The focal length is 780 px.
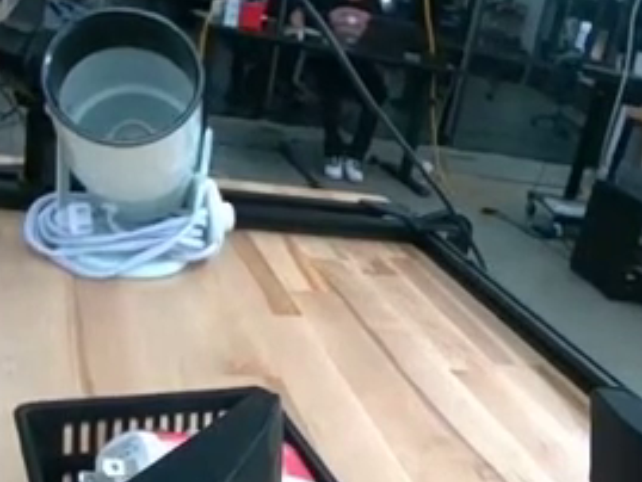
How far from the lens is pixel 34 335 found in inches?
19.82

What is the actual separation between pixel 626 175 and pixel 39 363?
3.330 m

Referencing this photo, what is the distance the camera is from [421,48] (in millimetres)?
3896

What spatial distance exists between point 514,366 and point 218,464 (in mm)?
530

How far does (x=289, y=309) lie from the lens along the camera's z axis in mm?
615

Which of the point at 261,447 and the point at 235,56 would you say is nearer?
the point at 261,447

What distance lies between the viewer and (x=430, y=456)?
0.442m

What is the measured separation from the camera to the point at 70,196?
64.3cm

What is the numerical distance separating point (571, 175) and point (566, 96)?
462 mm

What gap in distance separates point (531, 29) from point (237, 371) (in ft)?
13.395

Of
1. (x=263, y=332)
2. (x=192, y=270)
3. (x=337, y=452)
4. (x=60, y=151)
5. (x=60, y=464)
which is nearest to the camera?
(x=60, y=464)

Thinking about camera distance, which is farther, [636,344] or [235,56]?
[235,56]

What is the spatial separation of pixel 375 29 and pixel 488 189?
53.43 inches

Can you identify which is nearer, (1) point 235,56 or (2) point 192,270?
(2) point 192,270

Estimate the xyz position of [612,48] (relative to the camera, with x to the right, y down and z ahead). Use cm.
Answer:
(159.2, -104.5, 421.3)

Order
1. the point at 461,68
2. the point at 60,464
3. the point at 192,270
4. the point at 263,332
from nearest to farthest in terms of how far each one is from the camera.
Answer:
the point at 60,464
the point at 263,332
the point at 192,270
the point at 461,68

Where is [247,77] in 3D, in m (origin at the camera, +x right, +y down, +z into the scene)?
(-0.370, -0.831, 4.114)

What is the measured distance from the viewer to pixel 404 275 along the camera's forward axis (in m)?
0.741

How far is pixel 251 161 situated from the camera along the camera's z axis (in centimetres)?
374.6

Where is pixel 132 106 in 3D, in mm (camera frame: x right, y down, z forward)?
(-145, -104, 628)

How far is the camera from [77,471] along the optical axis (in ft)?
1.104

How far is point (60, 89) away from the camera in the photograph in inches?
23.60

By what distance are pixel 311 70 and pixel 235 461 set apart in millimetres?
4155
